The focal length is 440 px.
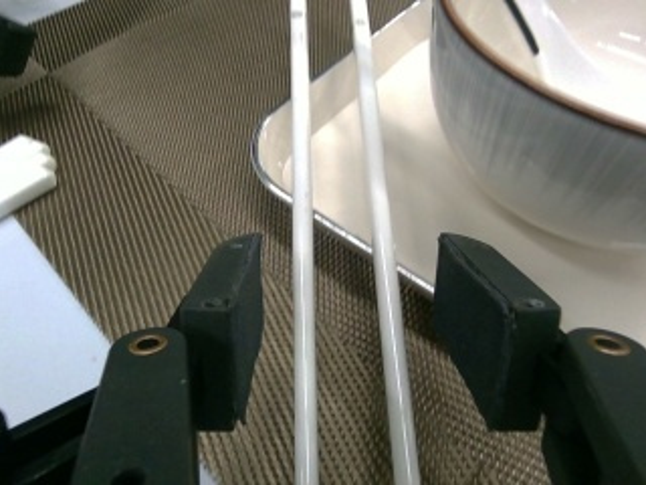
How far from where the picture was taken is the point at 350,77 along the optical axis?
18.1 centimetres

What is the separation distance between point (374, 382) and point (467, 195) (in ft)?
0.245

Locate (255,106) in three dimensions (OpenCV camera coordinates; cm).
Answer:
(-3.0, -6.0, 19.1)

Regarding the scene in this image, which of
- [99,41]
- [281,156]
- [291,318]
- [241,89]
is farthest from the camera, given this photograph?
[99,41]

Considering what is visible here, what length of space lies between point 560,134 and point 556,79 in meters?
0.053

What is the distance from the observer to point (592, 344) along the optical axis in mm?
65

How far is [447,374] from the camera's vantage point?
0.408ft

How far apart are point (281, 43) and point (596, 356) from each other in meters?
0.203

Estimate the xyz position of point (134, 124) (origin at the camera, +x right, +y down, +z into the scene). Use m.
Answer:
(-0.081, -0.051, 0.186)

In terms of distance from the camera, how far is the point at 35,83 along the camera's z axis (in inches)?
8.06

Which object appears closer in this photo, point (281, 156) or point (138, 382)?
point (138, 382)

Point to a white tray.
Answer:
(362,192)

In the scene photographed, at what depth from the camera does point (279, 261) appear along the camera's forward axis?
147 mm

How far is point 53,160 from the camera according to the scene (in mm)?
170

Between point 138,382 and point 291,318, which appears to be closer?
point 138,382

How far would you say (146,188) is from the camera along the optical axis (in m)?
0.166

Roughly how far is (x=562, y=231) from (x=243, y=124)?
0.128 m

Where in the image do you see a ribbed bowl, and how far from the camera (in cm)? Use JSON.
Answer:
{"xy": [574, 152], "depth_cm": 8.9}

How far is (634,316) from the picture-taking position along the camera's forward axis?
129 millimetres
